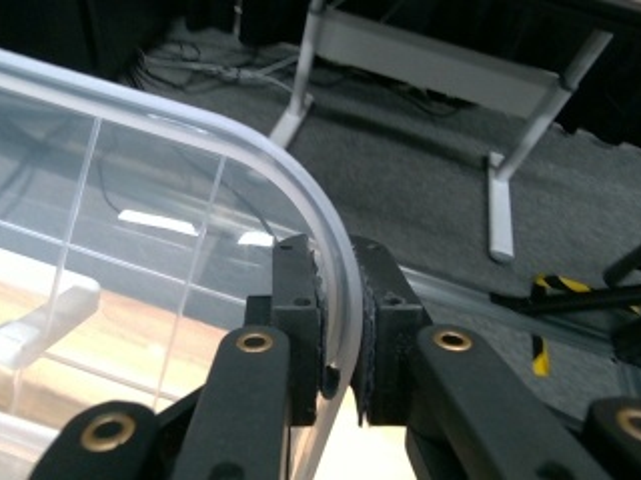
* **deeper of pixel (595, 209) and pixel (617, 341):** pixel (595, 209)
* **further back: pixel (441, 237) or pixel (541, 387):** pixel (441, 237)
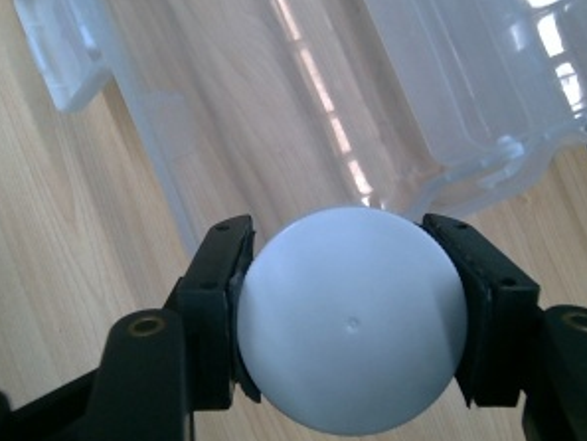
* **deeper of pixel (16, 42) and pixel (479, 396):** pixel (16, 42)
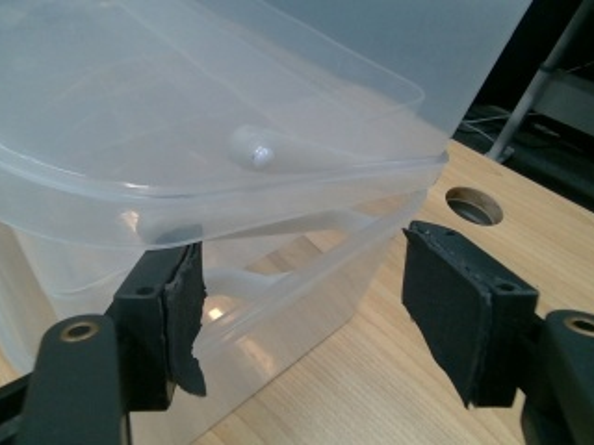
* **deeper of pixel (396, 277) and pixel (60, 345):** pixel (396, 277)
